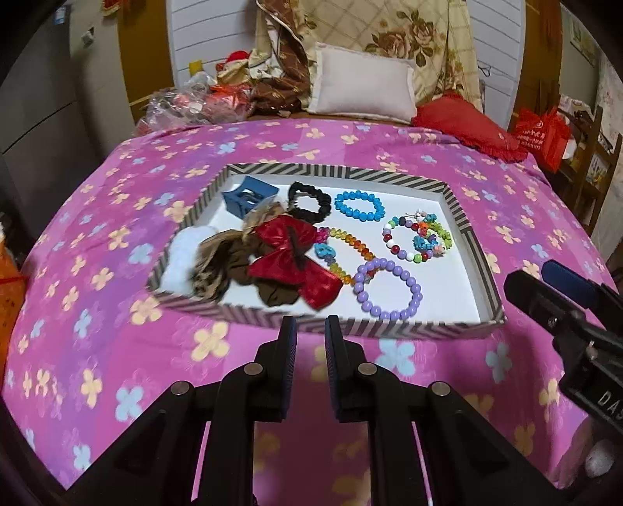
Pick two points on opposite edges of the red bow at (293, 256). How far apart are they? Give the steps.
True size ≈ 8.6 cm
Endpoints: (263, 241), (342, 282)
Apparent size = √((342 - 263)² + (282 - 241)²) = 89 px
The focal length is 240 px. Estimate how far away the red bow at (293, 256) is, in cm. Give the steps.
Depth = focal length × true size / apparent size = 240 × 8.6 / 89 = 23.2 cm
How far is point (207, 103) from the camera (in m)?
0.672
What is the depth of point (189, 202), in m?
0.323
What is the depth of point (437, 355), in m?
0.180
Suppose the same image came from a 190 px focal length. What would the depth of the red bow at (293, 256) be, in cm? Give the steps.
Depth = focal length × true size / apparent size = 190 × 8.6 / 89 = 18.4 cm
